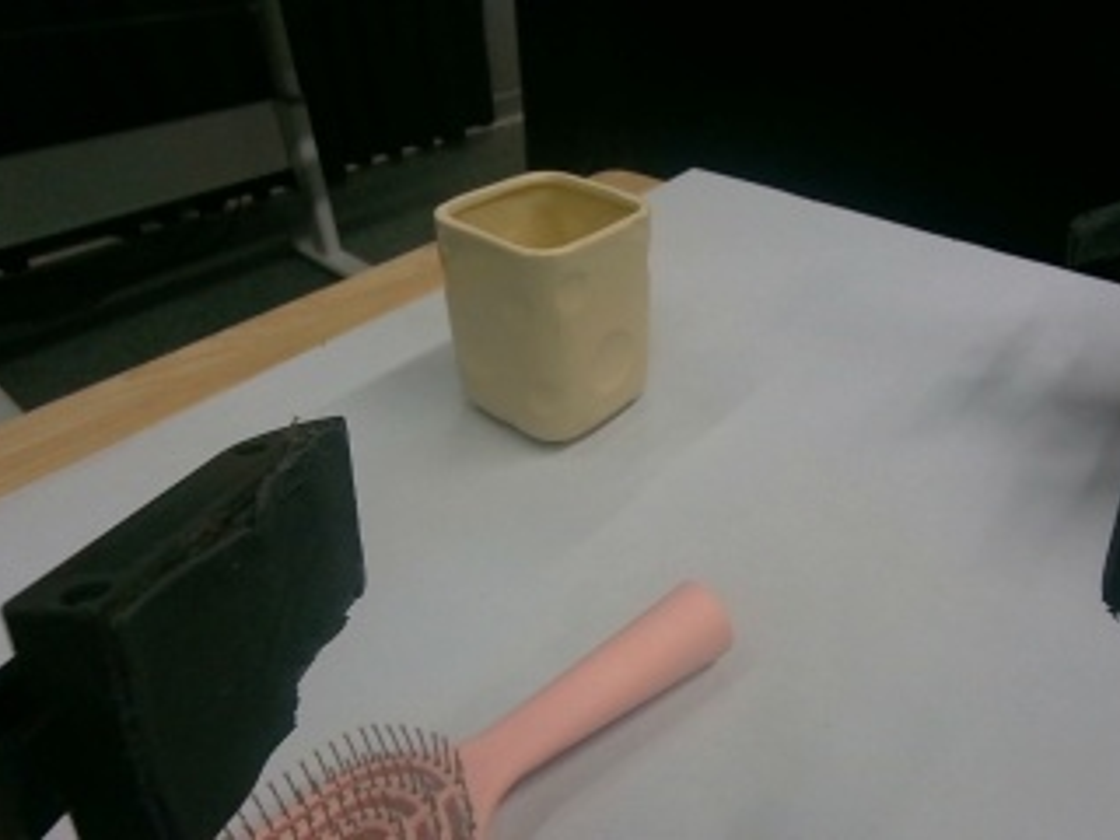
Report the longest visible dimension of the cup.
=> 13.8 centimetres
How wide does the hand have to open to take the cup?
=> 9.5 centimetres
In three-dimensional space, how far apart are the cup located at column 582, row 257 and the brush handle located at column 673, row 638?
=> 16.6 centimetres
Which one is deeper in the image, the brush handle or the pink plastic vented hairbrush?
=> The brush handle
